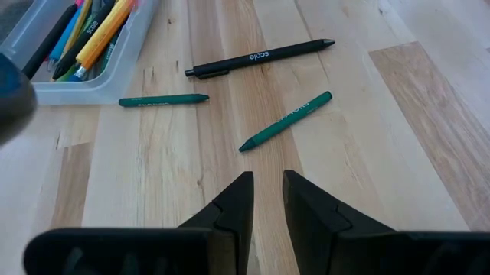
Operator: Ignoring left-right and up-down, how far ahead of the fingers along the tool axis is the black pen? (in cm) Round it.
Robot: 15
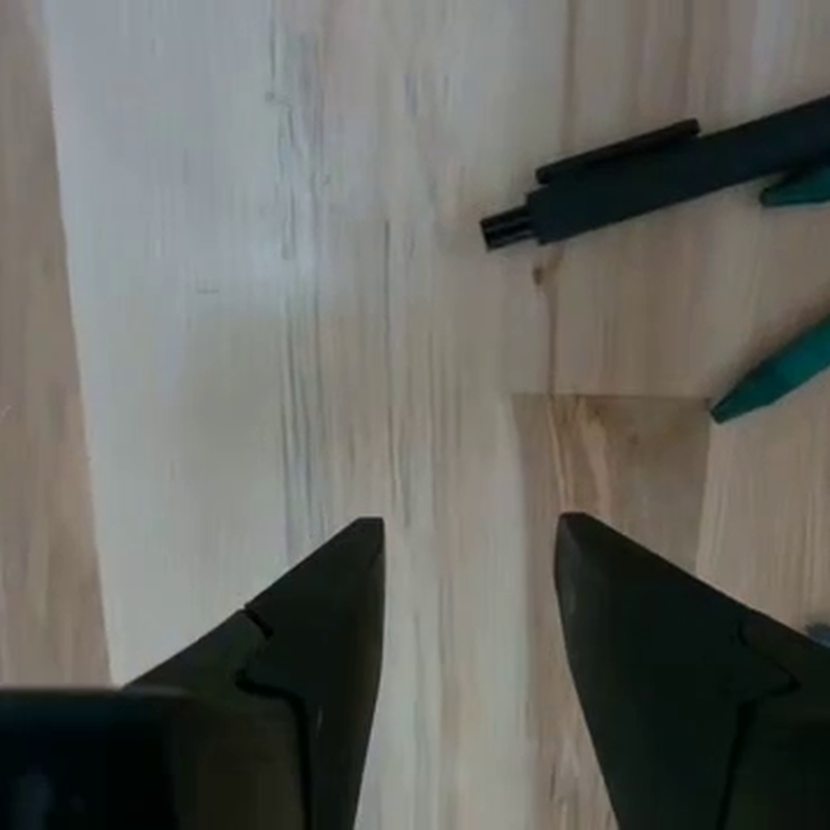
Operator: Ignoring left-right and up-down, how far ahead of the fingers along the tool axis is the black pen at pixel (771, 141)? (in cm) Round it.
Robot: 4
